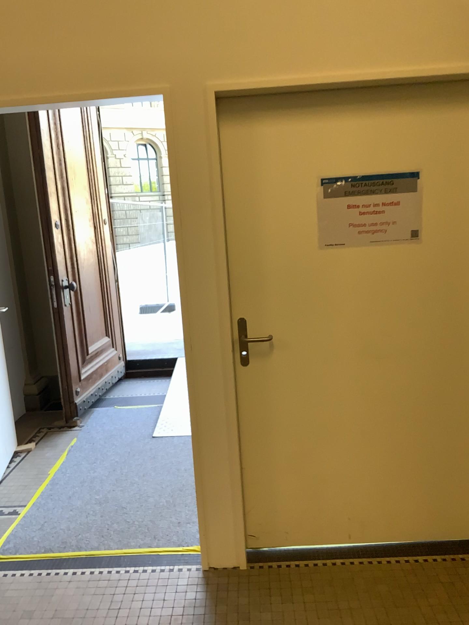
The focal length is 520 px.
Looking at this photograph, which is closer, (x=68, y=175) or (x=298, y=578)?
(x=298, y=578)

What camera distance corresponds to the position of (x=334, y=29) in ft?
6.32

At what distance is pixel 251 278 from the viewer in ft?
7.21

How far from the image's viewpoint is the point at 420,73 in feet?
6.44

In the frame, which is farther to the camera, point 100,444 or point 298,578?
point 100,444

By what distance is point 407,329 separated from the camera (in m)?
2.23

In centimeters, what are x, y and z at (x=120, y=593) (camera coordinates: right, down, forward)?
(-48, 120, 219)

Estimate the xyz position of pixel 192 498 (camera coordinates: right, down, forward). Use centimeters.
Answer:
(-21, 98, 266)

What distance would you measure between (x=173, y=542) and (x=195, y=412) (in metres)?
0.75

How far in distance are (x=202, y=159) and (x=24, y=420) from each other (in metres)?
2.89

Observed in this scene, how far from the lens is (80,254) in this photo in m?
4.28

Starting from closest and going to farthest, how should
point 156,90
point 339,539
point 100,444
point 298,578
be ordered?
point 156,90
point 298,578
point 339,539
point 100,444

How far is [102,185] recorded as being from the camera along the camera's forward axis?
4539 millimetres

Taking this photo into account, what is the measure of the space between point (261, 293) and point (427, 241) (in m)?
0.72

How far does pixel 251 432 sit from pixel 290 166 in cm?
116

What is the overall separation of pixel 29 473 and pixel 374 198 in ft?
8.62

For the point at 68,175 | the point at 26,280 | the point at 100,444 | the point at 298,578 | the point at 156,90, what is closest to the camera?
the point at 156,90

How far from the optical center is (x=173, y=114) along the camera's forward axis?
1988 millimetres

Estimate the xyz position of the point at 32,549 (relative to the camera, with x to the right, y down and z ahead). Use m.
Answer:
(-0.96, 1.16, 2.49)

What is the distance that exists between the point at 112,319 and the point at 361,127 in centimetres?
320

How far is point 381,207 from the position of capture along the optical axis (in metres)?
2.14

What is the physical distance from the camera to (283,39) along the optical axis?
1938mm

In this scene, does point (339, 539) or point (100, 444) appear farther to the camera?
point (100, 444)
